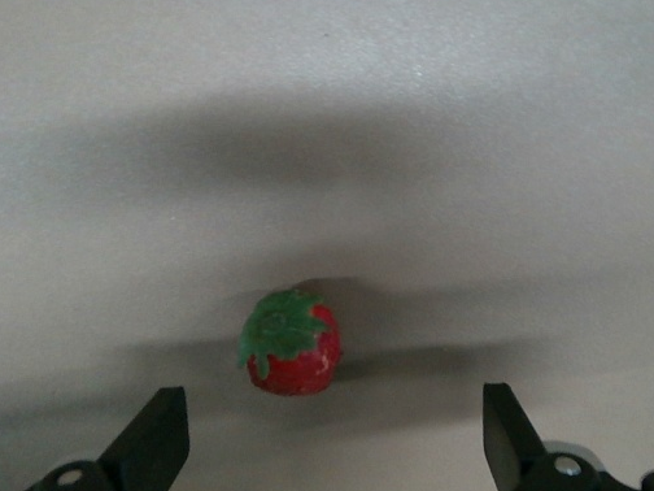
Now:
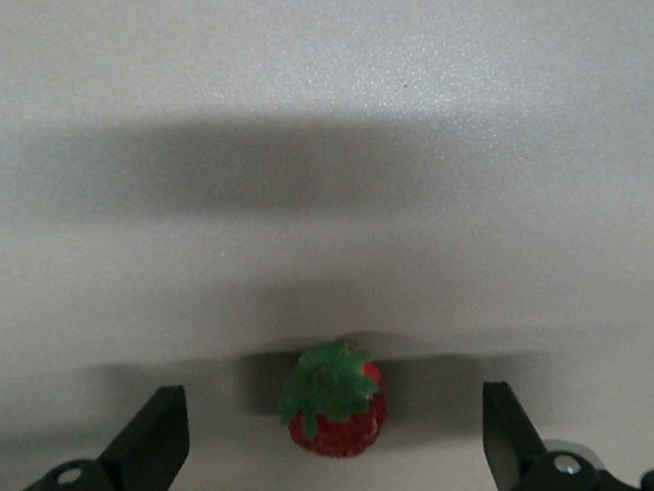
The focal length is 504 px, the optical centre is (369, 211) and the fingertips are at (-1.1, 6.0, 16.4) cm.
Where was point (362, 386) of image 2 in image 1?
[310, 326]
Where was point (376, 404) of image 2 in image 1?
[326, 343]
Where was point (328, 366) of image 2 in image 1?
[279, 311]
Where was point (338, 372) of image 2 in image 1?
[286, 315]
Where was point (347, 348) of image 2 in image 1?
[297, 294]
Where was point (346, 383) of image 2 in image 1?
[294, 324]
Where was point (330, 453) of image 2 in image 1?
[284, 392]
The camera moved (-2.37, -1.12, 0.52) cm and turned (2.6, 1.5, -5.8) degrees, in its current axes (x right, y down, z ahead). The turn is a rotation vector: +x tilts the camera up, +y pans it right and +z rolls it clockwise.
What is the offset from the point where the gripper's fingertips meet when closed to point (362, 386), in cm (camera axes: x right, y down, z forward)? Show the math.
Match in image 1: (310, 326)
Lens distortion: small
Corrected for the turn = (310, 326) rotated by (-2.6, -1.5, 5.8) degrees = (283, 343)
Shift in x = 283 - 362 = -79 px
Pixels from centre = 283 - 369 = -86 px
Depth = (focal length × move right - pixels from centre × move ahead) / shift = (504 × (-2.37) - (-86) × 0.52) / (-79) = (-1194.48 - (-44.72)) / (-79) = -1149.76 / (-79) = 14.6 cm
Right of the camera = (x - centre x) × depth / focal length = (362 - 369) × 14.6 / 504 = -0.2 cm
Down from the camera = (y - centre y) × depth / focal length = (386 - 211) × 14.6 / 504 = 5.1 cm
Offset = (right, down, depth) - fingertips = (-0.2, 5.1, 14.6) - (-1.1, 6.0, 16.4) = (0.9, -0.9, -1.8) cm
Would closing now pinch that exact spot? maybe
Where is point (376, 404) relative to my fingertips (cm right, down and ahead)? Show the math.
Match in image 1: (326, 343)
Lens distortion: small
Corrected for the turn = (326, 343) rotated by (-2.6, -1.5, 5.8) degrees = (298, 362)
Shift in x = 298 - 376 = -78 px
Pixels from centre = 298 - 369 = -71 px
Depth = (focal length × move right - pixels from centre × move ahead) / shift = (504 × (-2.37) - (-71) × 0.52) / (-78) = (-1194.48 - (-36.92)) / (-78) = -1157.56 / (-78) = 14.8 cm
Right of the camera = (x - centre x) × depth / focal length = (376 - 369) × 14.8 / 504 = 0.2 cm
Down from the camera = (y - centre y) × depth / focal length = (404 - 211) × 14.8 / 504 = 5.7 cm
Offset = (right, down, depth) - fingertips = (0.2, 5.7, 14.8) - (-1.1, 6.0, 16.4) = (1.3, -0.3, -1.6) cm
Would closing now pinch that exact spot? yes
